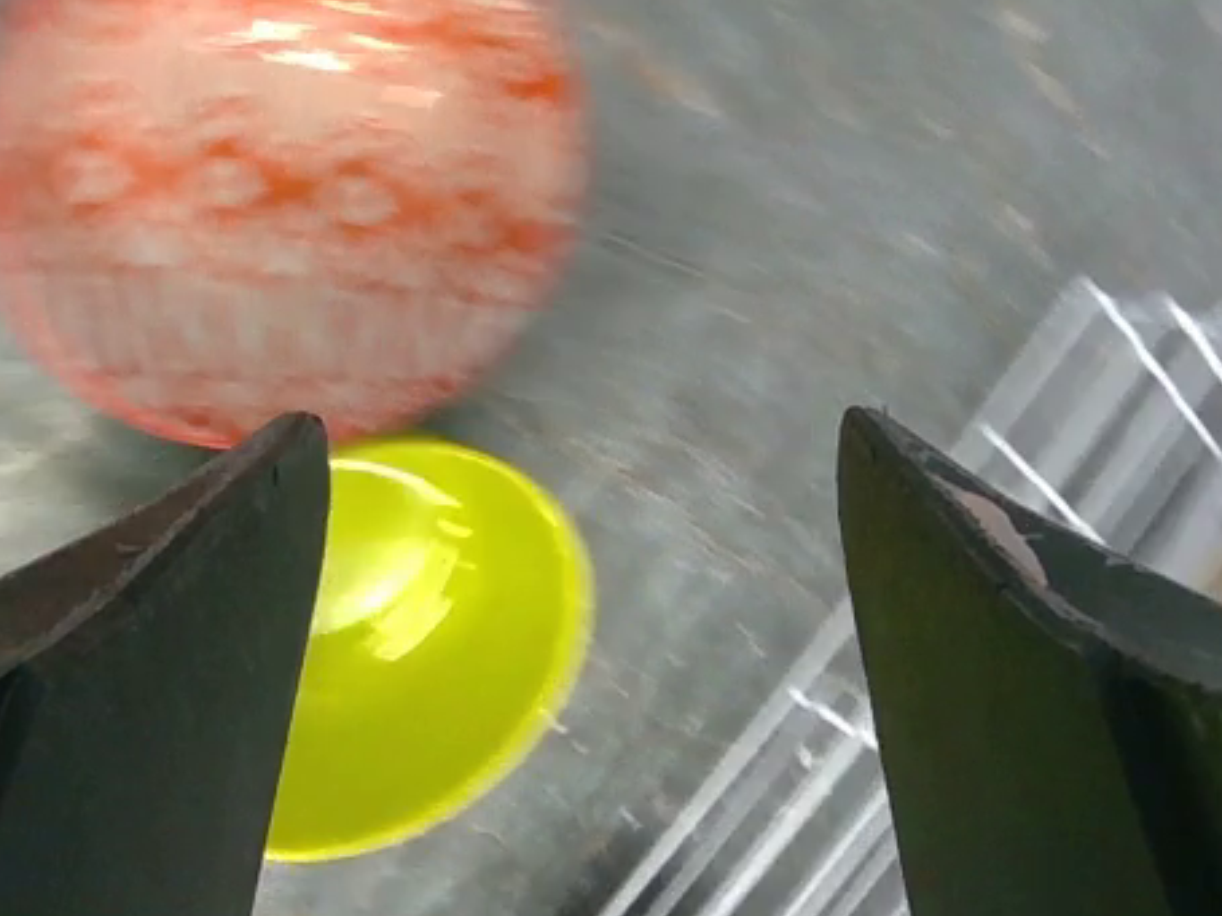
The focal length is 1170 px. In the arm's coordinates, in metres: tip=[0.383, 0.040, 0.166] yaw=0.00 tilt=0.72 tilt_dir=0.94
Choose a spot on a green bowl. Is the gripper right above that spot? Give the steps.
Green bowl: at (452, 611)
Going straight down, the gripper lands at: (345, 242)
Gap right in the image ≈ 0.032 m
Gap up in the image ≈ -0.121 m
Image right, in the arm's axes = (cos(yaw), sin(yaw)) = (cos(0.00), sin(0.00)) = (1.000, 0.000)
Image up, in the arm's axes = (-sin(yaw), cos(yaw)) = (0.000, 1.000)
Move = gap right × image right + gap up × image up = 0.032 × (1.000, 0.000) + (-0.121) × (0.000, 1.000) = (0.032, -0.121) m
New position = tip + move = (0.383, 0.040) + (0.032, -0.121) = (0.415, -0.081) m
Distance to move = √(0.032² + (-0.121)²) = 0.125 m
Lined up (within 0.02 m)? 0.125 ≥ 0.02, so no
